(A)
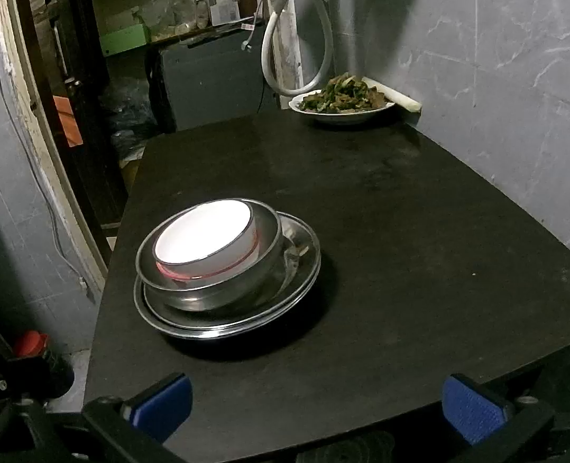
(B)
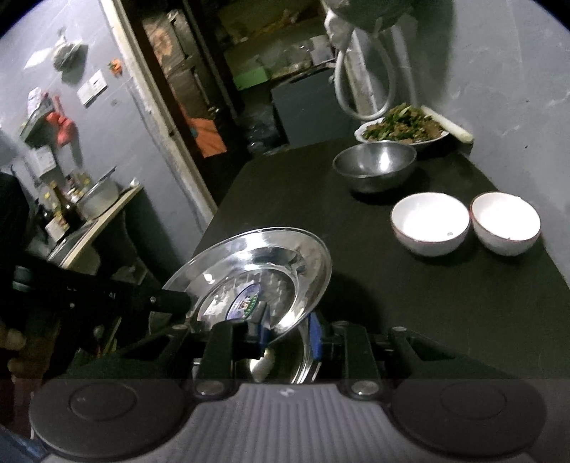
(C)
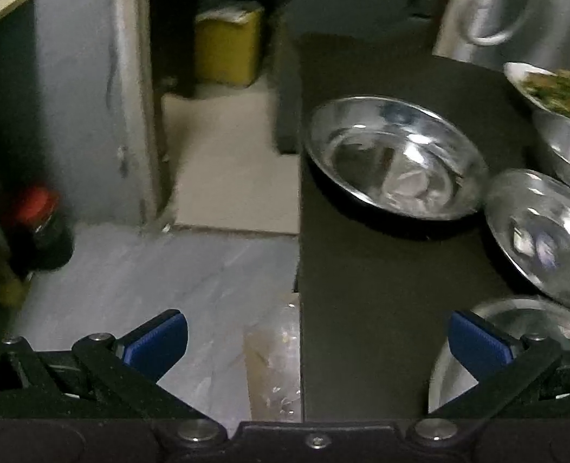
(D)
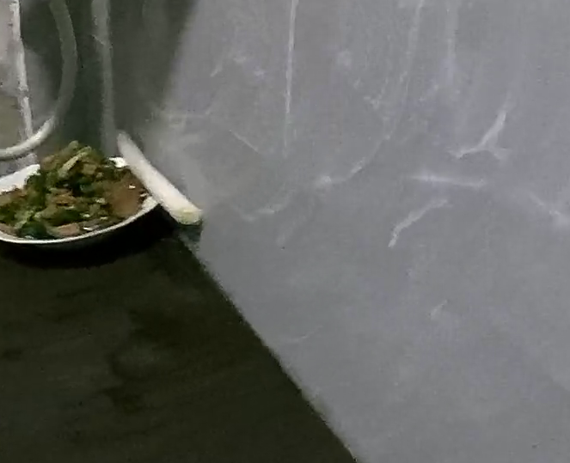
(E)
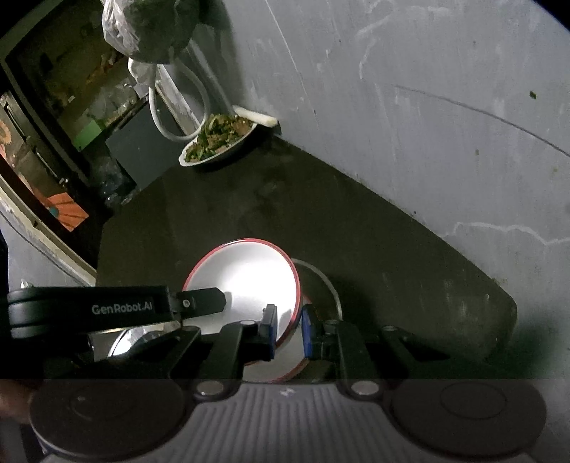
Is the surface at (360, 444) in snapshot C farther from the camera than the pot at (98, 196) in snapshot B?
no
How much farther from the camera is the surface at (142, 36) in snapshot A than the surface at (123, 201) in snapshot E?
30.1 centimeters
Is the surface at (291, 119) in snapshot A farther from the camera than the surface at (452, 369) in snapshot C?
yes
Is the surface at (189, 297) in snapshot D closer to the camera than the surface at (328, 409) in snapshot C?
no
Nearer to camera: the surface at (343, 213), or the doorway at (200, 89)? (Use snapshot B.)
the surface at (343, 213)
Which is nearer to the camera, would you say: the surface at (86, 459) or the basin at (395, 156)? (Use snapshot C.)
the surface at (86, 459)
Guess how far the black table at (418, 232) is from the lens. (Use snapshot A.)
39.7 centimeters
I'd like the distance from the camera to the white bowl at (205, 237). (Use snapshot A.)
30.8 centimeters
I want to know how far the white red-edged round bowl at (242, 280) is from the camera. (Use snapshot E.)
18.3 centimeters
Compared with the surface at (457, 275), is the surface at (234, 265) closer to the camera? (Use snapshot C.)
no
